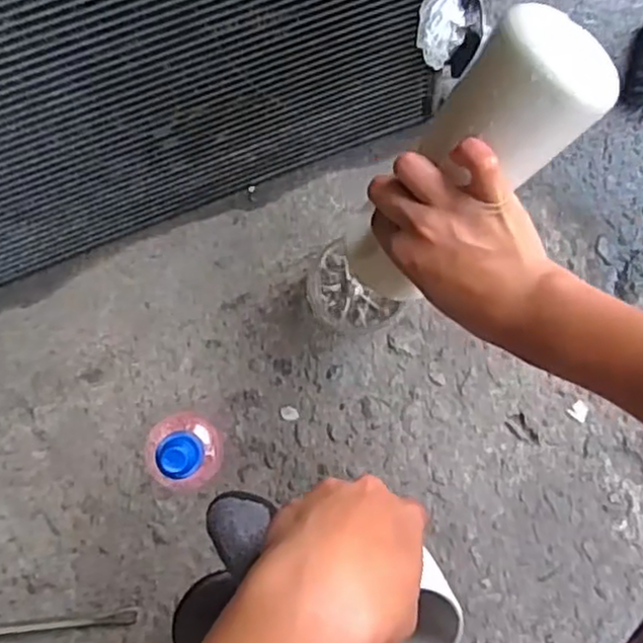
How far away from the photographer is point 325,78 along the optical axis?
0.527 metres

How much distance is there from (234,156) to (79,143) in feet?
0.403

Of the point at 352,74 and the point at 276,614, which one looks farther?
the point at 352,74

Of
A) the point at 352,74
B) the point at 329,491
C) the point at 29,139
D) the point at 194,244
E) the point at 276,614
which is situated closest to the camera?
the point at 276,614

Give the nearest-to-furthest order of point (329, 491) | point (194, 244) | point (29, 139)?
point (329, 491), point (29, 139), point (194, 244)

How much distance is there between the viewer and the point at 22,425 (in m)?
0.566

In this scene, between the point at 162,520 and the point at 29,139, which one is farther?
the point at 162,520

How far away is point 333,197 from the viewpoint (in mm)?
602

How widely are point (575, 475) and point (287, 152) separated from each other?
14.52 inches

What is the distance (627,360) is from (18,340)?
0.458 meters

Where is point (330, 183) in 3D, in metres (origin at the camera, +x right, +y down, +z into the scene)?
(0.008, -0.120, 0.605)

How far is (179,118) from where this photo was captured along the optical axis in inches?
19.71

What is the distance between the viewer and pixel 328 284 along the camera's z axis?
0.587m

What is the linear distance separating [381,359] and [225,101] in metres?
0.244

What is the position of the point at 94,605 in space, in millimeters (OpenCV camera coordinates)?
(-177, 221, 556)

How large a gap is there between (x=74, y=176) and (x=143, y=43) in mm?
120

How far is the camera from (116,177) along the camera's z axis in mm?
526

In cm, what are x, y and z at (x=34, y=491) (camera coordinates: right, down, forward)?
(-22.6, 13.3, 56.0)

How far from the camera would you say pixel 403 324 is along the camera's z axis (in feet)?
1.963

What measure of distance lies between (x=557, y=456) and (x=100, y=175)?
1.434 ft

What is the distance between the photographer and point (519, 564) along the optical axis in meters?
0.589

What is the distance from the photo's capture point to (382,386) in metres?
0.595

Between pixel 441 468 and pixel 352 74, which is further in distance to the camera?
pixel 441 468
